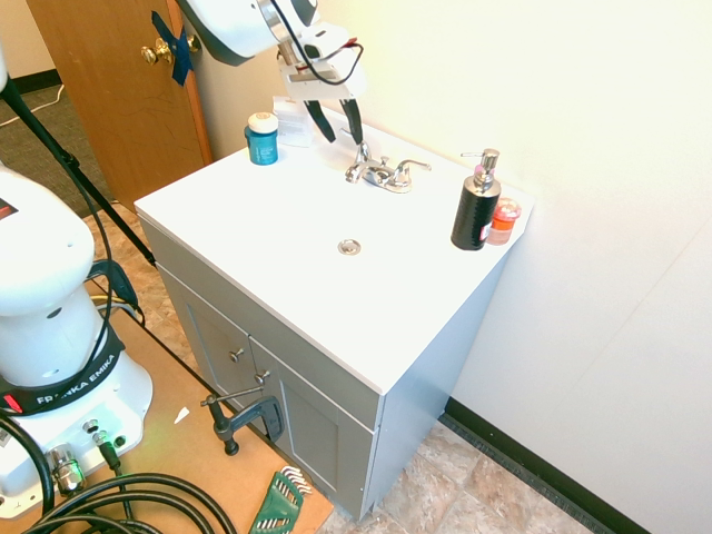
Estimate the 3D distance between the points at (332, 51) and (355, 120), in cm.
13.2
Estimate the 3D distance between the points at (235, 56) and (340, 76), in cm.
17.0
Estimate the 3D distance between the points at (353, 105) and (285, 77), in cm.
16.0
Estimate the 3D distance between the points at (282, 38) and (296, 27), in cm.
3.1
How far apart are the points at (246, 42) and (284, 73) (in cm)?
19.3
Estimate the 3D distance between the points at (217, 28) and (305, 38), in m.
0.153
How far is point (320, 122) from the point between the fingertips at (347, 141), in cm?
6.6
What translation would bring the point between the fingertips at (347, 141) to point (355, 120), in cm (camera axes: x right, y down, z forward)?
1.6, -2.0, -6.9
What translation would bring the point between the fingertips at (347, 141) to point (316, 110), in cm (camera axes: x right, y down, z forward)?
-6.1, -5.7, -1.6
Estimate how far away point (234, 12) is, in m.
0.631
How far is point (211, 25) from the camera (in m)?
0.629
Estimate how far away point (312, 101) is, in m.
0.857
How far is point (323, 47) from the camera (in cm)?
70.5
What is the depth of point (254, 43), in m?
0.663
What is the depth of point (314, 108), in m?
0.867
